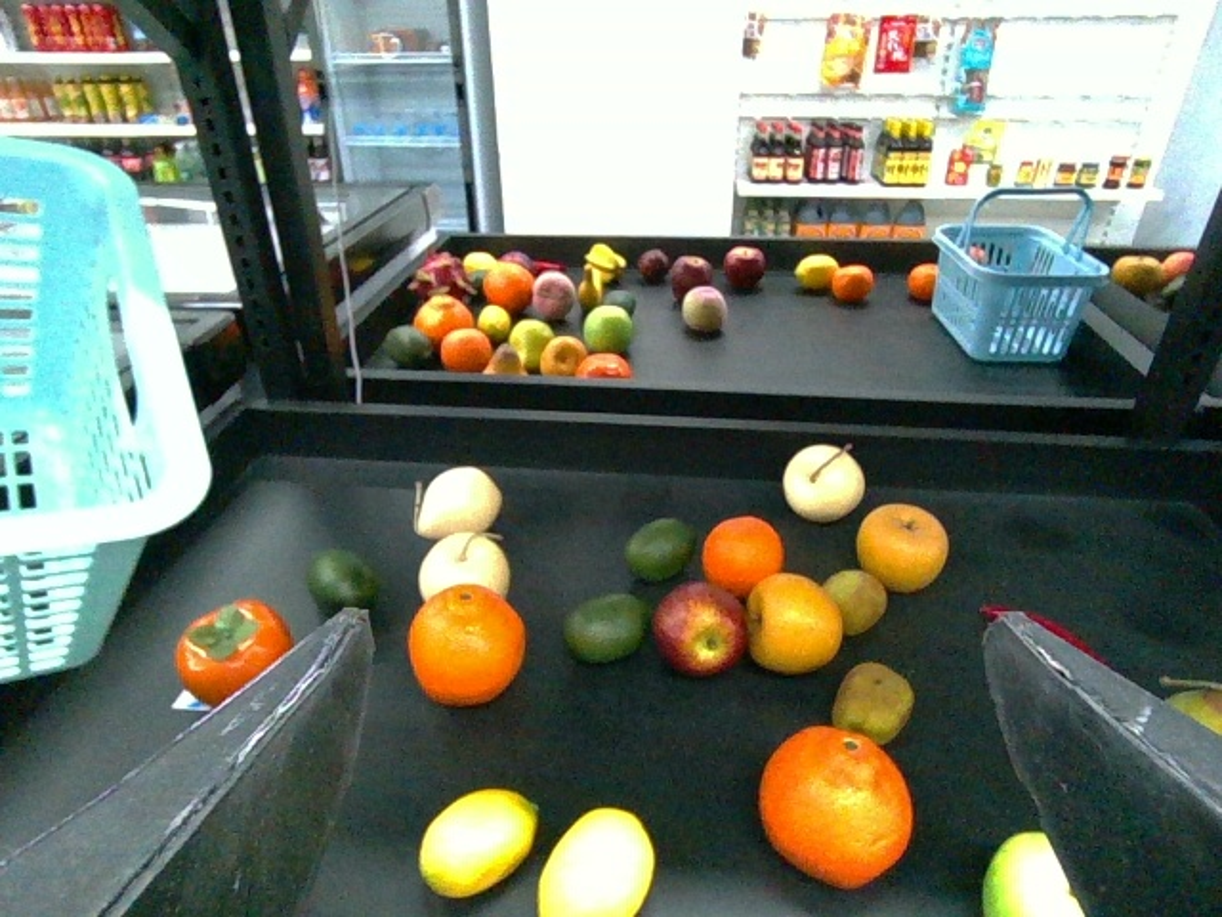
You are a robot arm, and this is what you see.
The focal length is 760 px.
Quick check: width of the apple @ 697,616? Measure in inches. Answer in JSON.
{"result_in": 3.1}
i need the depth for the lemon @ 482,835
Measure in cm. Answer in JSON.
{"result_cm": 50.4}
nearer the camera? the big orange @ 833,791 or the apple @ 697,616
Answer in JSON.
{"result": "big orange"}
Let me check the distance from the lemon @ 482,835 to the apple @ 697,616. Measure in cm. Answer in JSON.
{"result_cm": 24.7}
